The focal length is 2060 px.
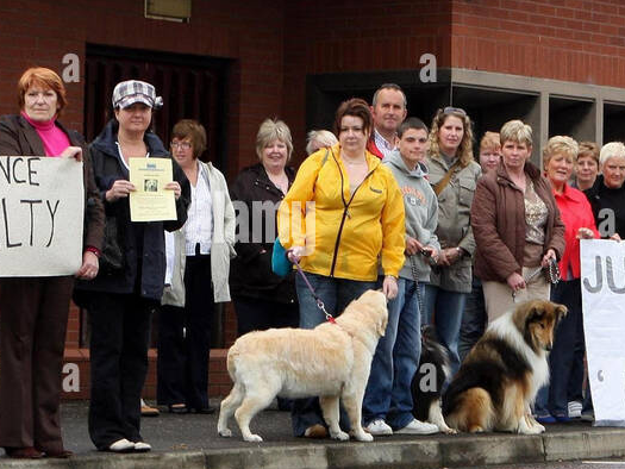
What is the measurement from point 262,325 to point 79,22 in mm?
3794

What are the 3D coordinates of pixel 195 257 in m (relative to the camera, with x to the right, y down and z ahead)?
(-0.84, 0.17, 14.83)

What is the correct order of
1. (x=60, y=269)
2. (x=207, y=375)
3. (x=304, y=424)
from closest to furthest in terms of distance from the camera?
(x=60, y=269)
(x=304, y=424)
(x=207, y=375)

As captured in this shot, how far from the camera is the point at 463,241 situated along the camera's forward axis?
1431 centimetres

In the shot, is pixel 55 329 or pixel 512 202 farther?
pixel 512 202

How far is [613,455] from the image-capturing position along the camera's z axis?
14022 mm

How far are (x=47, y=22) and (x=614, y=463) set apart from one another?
6101 mm

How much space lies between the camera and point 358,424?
41.8ft

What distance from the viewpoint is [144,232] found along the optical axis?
456 inches

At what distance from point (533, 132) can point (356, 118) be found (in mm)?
6015

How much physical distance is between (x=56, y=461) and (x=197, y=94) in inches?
290

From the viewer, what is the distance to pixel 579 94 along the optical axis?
19035 millimetres

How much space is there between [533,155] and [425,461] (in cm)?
645

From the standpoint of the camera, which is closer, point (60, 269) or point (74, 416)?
point (60, 269)

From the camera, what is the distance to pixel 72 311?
17063 mm

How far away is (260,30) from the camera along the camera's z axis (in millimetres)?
18476

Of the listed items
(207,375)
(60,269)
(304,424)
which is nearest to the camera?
(60,269)

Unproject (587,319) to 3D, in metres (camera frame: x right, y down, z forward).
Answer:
(1.95, 0.61, 14.71)

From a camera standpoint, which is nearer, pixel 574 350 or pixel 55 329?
pixel 55 329

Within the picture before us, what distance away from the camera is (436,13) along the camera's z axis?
1793cm

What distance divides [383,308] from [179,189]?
69.2 inches

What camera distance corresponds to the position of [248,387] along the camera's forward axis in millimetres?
12313

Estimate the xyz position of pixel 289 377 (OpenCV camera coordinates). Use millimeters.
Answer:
(-135, 859, 12329)
